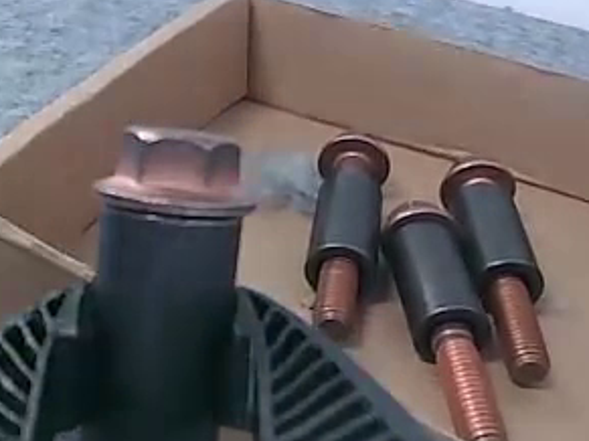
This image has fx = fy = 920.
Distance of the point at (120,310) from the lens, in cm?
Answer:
11.6 centimeters.
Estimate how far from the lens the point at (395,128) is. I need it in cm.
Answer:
30.7 centimeters.
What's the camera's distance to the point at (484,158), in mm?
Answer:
298 millimeters.
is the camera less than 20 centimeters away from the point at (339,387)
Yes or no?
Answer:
Yes.
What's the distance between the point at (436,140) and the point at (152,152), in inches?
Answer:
7.8 inches.
